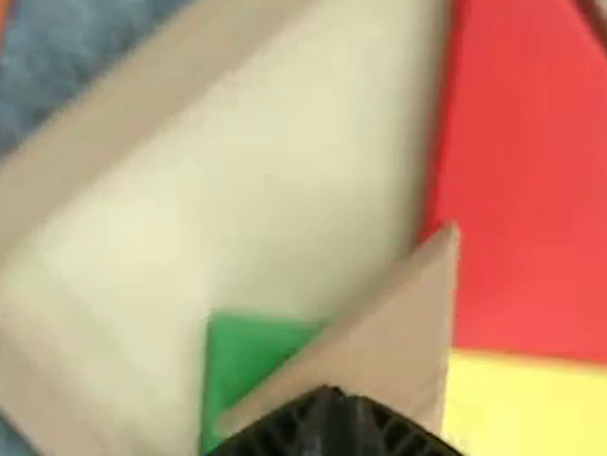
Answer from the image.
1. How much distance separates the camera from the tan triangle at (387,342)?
122 mm
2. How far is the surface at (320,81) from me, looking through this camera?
124 mm
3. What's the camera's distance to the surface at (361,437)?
112 mm
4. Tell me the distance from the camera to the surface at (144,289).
133 mm
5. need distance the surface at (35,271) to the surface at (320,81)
54 mm
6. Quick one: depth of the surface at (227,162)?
128 mm
